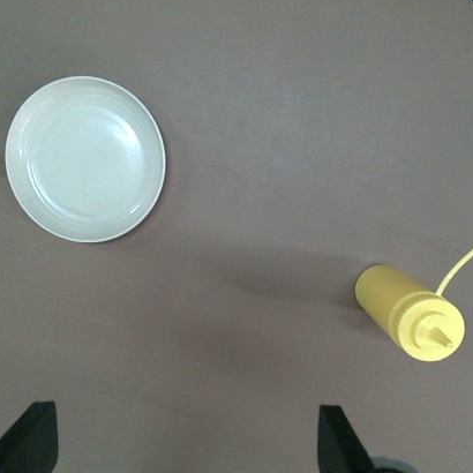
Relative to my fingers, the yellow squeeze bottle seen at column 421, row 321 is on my right.
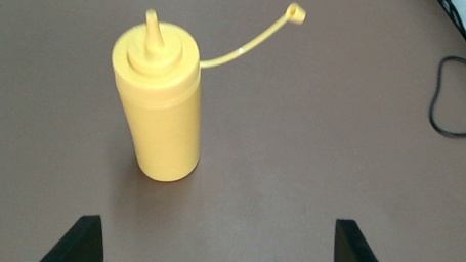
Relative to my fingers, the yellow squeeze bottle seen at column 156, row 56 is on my left.
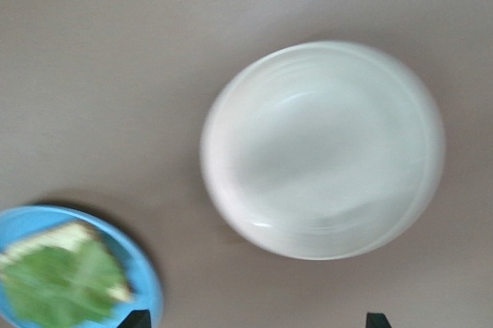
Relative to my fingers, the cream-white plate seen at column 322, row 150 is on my right.
